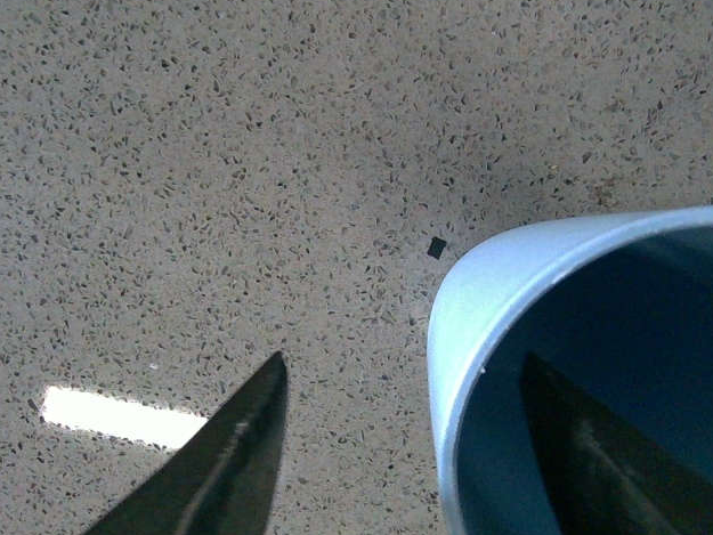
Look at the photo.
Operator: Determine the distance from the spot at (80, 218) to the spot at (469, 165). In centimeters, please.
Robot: about 14.9 cm
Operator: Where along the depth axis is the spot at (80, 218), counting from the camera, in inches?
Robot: about 6.9 in
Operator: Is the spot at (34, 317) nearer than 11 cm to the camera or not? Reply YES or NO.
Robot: NO
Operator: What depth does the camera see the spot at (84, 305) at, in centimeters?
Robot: about 17.8 cm
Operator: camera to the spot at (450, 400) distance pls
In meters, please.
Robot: about 0.066 m
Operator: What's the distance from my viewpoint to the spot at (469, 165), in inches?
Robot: about 6.6 in
